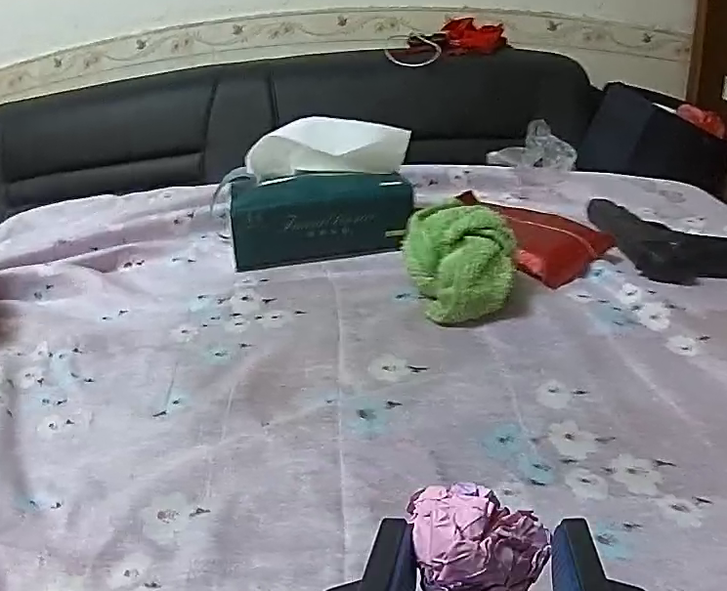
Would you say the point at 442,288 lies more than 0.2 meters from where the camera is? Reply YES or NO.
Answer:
YES
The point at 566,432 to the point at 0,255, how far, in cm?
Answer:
50.7 centimeters
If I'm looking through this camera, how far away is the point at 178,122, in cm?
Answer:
145.3 centimeters
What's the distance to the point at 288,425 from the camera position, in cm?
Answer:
28.2 centimeters
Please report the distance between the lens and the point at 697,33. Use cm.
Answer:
131.3 centimeters
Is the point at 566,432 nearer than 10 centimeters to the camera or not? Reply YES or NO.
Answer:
NO
